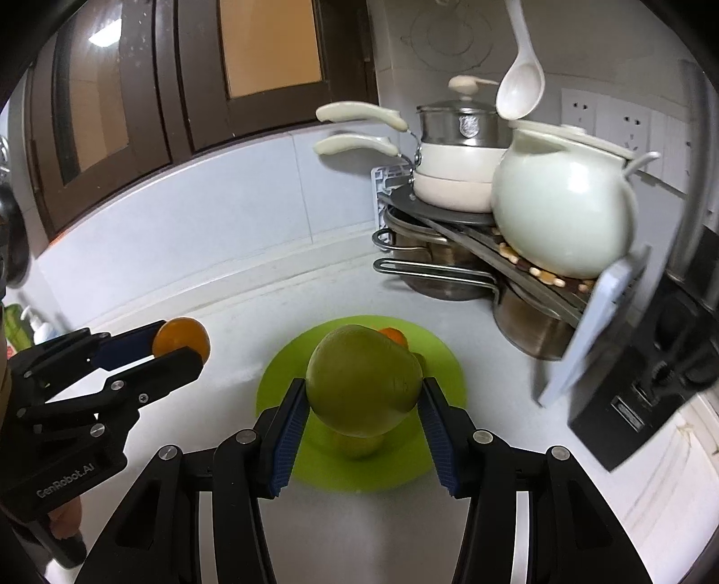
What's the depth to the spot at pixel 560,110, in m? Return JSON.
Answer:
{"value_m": 0.244}
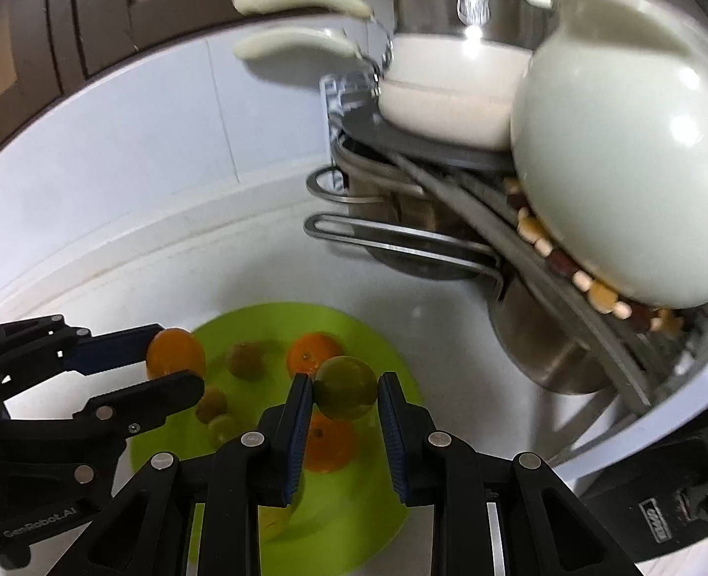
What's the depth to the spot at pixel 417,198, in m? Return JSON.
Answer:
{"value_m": 0.231}
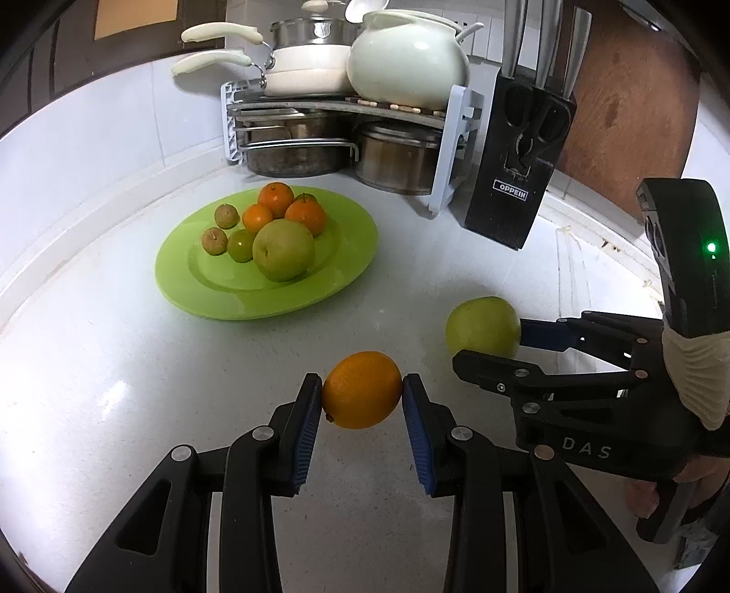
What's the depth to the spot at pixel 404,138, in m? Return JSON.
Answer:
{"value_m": 0.309}
